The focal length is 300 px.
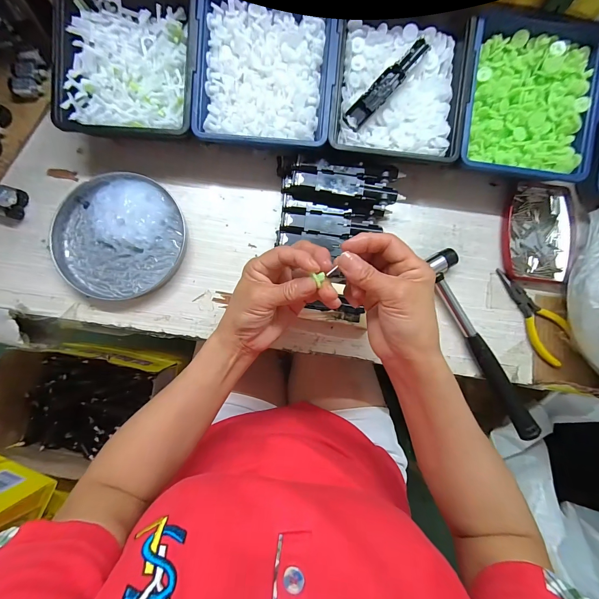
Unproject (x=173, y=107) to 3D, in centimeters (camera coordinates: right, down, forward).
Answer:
(-14.2, -21.5, 34.1)

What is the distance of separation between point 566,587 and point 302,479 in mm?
200

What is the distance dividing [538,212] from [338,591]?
1.468ft

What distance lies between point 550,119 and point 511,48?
0.296 feet

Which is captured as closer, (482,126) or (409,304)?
(409,304)

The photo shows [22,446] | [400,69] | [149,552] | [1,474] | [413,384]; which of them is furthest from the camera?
[22,446]

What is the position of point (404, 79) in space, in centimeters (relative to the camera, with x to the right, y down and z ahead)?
(11.7, -24.5, 34.0)

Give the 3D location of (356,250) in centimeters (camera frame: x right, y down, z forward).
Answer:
(4.5, -3.9, 24.1)

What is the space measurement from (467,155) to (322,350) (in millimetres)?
270

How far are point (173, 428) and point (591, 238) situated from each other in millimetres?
498

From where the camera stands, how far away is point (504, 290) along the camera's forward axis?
371mm

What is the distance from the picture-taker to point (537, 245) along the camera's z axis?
1.253 ft

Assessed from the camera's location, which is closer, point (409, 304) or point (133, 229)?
point (409, 304)

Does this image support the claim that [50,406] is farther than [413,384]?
Yes

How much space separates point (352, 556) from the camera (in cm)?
19.5

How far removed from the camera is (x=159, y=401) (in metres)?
0.29

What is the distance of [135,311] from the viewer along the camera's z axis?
350 millimetres

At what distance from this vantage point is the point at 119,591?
6.03 inches

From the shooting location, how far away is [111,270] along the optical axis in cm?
35.3

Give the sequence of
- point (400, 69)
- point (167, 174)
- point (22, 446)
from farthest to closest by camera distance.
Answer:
point (22, 446)
point (167, 174)
point (400, 69)

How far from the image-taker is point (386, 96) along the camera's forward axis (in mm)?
345

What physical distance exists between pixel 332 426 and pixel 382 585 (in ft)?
0.73

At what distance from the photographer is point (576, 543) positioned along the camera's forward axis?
462 millimetres
